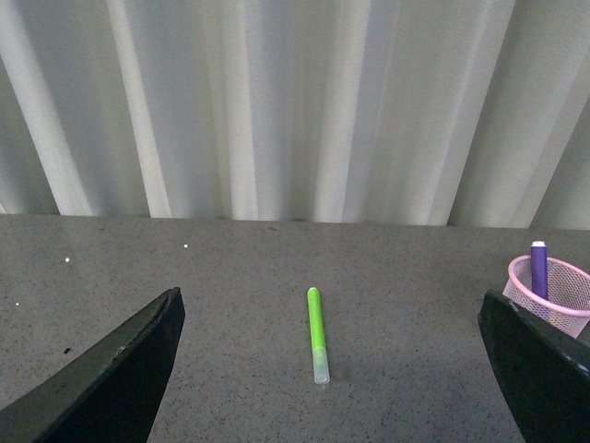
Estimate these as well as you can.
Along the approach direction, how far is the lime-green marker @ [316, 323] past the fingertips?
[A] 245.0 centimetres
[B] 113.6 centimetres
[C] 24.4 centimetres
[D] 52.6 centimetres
C
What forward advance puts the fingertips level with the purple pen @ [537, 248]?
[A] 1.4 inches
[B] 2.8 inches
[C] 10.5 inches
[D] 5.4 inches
C
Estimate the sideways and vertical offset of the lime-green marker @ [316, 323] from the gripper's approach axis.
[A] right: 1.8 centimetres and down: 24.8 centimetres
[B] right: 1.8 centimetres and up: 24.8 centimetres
A
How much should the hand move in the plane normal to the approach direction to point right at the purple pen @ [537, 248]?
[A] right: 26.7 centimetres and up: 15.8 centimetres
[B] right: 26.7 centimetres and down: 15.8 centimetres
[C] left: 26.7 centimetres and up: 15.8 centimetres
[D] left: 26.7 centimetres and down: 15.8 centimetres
B
